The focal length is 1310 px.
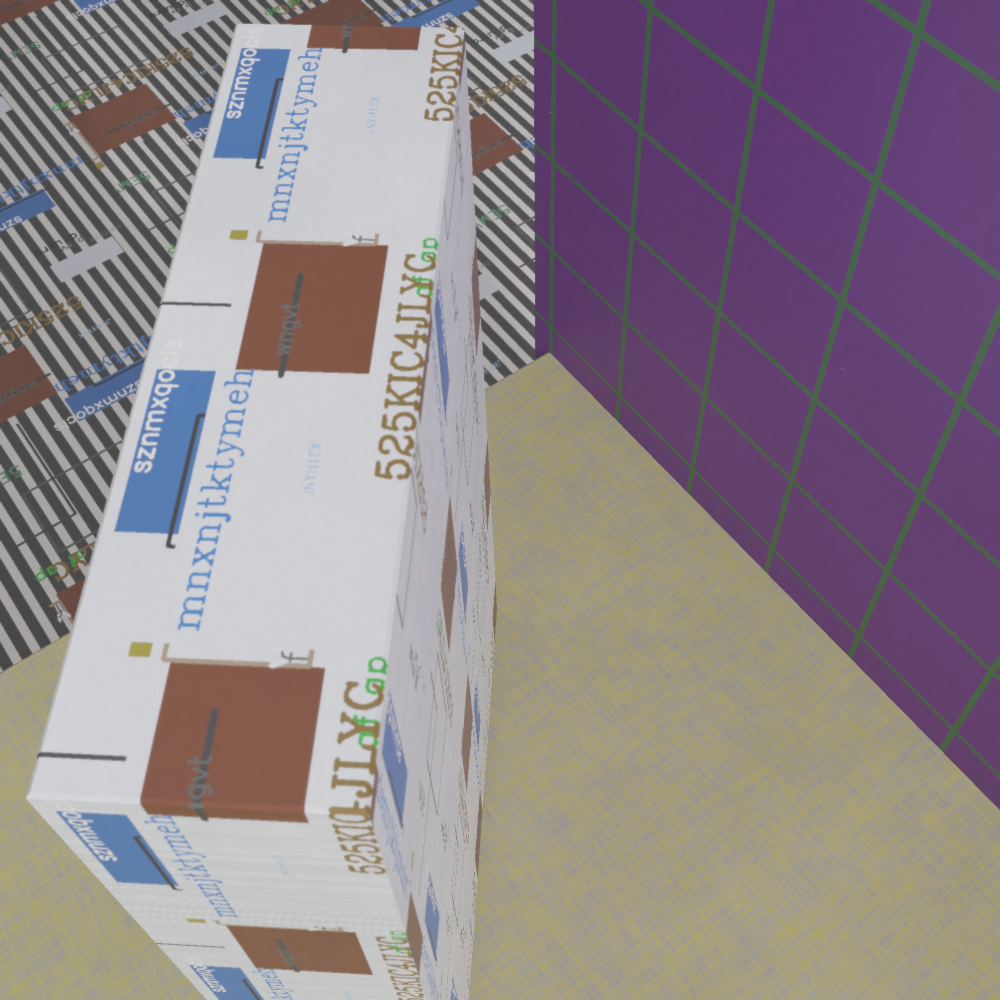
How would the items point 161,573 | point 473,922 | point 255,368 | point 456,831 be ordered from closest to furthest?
point 161,573 < point 255,368 < point 456,831 < point 473,922

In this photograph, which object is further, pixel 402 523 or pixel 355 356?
pixel 355 356

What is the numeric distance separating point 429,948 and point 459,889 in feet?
0.298

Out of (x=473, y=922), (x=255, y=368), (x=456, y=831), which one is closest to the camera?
(x=255, y=368)

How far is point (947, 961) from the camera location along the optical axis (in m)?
0.478

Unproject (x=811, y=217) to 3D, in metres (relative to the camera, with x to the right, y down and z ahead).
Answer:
(0.099, -0.090, 0.417)

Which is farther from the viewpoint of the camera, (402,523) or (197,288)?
(197,288)

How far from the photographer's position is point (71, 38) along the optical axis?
2.154 metres

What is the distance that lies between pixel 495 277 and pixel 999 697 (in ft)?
4.703

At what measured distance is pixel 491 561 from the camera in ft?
1.675

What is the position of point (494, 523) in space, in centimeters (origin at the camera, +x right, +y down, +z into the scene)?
(-0.2, 1.1, 58.8)

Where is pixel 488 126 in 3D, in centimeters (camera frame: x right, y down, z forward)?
(-1.8, -57.2, 201.1)

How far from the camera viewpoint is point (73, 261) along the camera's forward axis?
1.875 m

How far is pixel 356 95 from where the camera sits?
0.305 metres

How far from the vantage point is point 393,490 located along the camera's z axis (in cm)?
24.4

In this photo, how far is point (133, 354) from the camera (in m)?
1.777

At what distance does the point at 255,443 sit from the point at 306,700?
0.055 metres

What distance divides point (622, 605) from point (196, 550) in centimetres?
34.4

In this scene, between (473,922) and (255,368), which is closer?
(255,368)

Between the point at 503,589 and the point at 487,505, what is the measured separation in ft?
0.335

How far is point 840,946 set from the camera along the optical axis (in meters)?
0.482

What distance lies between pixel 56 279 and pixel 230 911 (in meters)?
1.741

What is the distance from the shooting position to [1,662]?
1.524 metres
